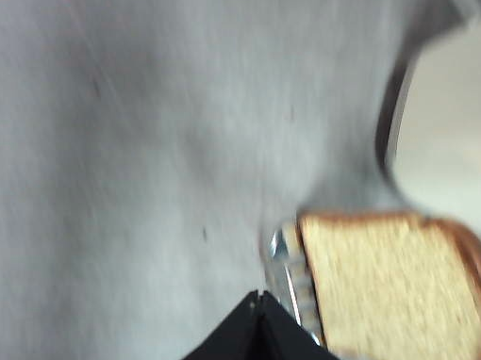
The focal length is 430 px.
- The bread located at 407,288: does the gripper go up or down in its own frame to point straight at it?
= down
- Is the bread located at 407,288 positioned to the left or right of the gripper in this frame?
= right
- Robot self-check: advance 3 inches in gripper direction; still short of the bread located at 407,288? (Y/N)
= Y
